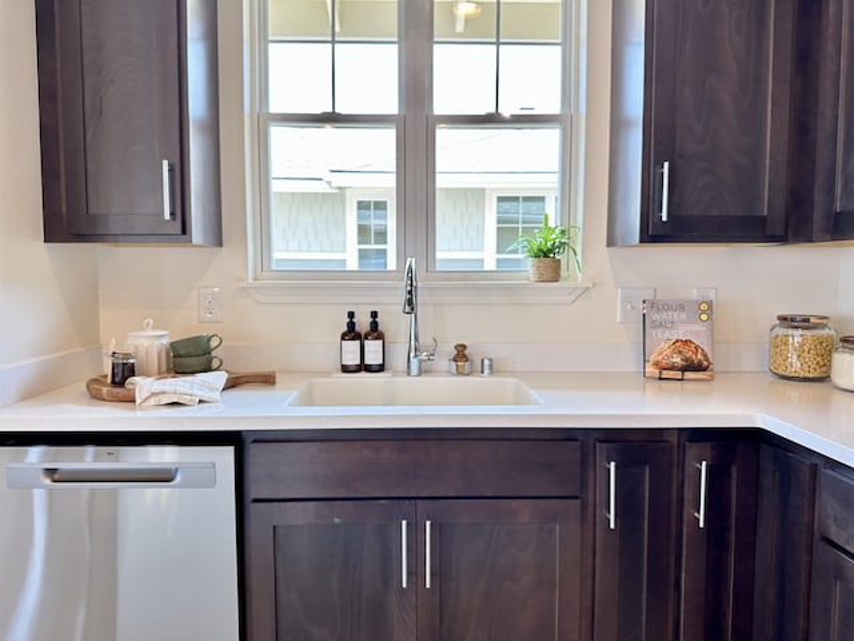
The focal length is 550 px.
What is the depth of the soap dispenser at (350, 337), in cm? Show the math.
Opposite edges: (351, 310), (351, 373)
True size ≈ 21.3 cm
Size in the image = 373 - 310 = 63 px
Distance from the camera = focal length * true size / size in the image = 550 * 21.3 / 63 = 186.0 cm
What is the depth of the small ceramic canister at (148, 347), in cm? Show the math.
Opposite edges: (148, 318), (148, 376)
True size ≈ 17.2 cm
Size in the image = 376 - 318 = 58 px
Distance from the camera = focal length * true size / size in the image = 550 * 17.2 / 58 = 163.1 cm
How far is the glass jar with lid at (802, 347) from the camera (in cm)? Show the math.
Opposite edges: (768, 346), (835, 346)
True size ≈ 21.4 cm
Size in the image = 835 - 768 = 67 px
Distance from the camera = focal length * true size / size in the image = 550 * 21.4 / 67 = 175.7 cm
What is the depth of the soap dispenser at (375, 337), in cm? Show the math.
Opposite edges: (374, 310), (374, 372)
True size ≈ 21.3 cm
Size in the image = 372 - 310 = 62 px
Distance from the camera = focal length * true size / size in the image = 550 * 21.3 / 62 = 189.0 cm
